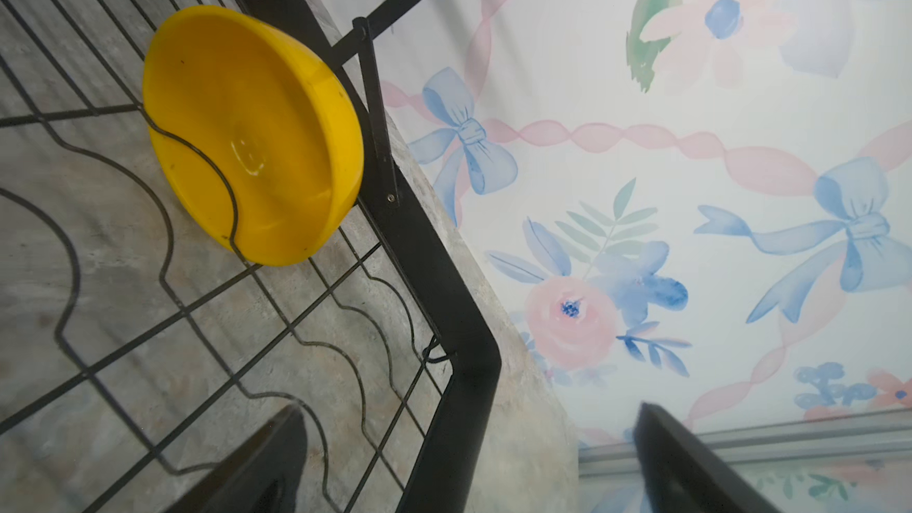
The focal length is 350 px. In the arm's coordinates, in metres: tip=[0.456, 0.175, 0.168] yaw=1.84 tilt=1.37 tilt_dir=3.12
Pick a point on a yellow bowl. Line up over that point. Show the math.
Yellow bowl: at (240, 91)
Going straight down, the gripper lands at: (189, 485)
Error right in the picture ≈ -0.080 m (measured in the arm's xy plane; from this camera angle, the point appears right of the landing spot)
Error up in the picture ≈ 0.132 m
Picture right, in the arm's axes = (cos(yaw), sin(yaw)) = (cos(1.84), sin(1.84)) = (-0.266, 0.964)
Picture up, in the arm's axes = (-sin(yaw), cos(yaw)) = (-0.964, -0.266)
Move = error right × picture right + error up × picture up = -0.080 × (-0.266, 0.964) + 0.132 × (-0.964, -0.266) = (-0.106, -0.112) m
Goal = tip + move = (0.456, 0.175) + (-0.106, -0.112) = (0.350, 0.063) m
Length of the move = √((-0.106)² + (-0.112)²) = 0.154 m
Lined up before the move (within 0.02 m)? 0.154 ≥ 0.02, so no
